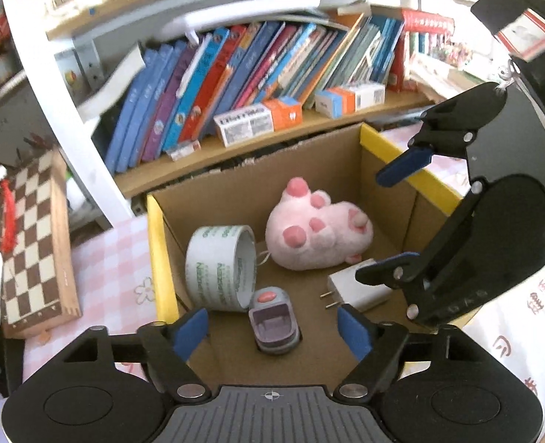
### I want to know how far the white tape roll at pixel <221, 269> is from the brown cardboard box at pixel <254, 187>. Answer in centimetres.
10 centimeters.

### How much distance separates the camera from the white tape roll at pixel <221, 269>? Answer in centimetres.
22 centimeters.

### Camera distance of the brown cardboard box at pixel <254, 187>? Answer in centimetres.
28 centimeters.

### How far is the grey toy car at pixel <274, 321> from where the picture was taken? Answer in centimetres.
22 centimeters.

